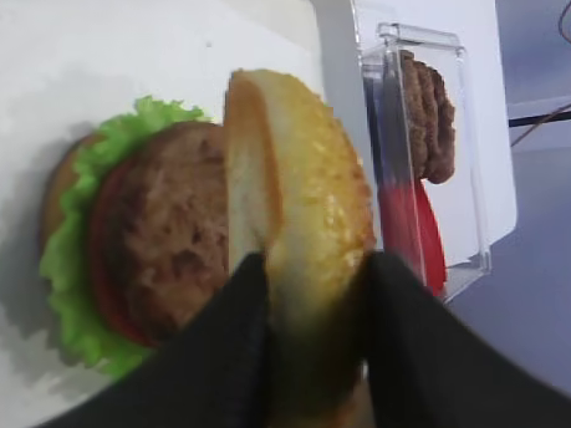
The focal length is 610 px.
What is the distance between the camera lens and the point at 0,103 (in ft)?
0.72

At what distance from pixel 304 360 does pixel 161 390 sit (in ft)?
0.13

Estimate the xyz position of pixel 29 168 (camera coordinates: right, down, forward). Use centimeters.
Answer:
(-9.4, -1.7, 22.9)

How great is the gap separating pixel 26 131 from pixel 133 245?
0.200 feet

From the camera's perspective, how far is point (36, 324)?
0.23 meters

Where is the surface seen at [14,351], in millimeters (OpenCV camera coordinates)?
(-95, 48, 223)

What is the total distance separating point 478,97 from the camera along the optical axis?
61.4 centimetres

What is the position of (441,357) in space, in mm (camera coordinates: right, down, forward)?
(20, 18, 79)

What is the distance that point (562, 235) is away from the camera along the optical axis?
1.57 m

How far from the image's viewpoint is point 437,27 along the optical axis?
0.54 metres

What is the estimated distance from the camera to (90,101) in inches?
9.83

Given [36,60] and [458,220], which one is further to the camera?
[458,220]

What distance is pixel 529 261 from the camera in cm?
163.7

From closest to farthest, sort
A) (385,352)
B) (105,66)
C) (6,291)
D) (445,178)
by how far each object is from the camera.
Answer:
1. (385,352)
2. (6,291)
3. (105,66)
4. (445,178)

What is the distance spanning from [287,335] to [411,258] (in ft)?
0.97

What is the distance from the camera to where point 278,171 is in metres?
0.11

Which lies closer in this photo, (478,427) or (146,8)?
(478,427)

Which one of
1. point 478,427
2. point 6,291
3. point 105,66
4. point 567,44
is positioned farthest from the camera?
point 567,44

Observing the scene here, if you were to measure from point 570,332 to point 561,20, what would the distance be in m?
0.82

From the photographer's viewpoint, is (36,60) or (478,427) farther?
(36,60)

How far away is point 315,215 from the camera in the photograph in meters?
0.11

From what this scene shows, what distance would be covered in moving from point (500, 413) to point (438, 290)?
35.4 cm

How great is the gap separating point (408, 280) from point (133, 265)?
0.13m
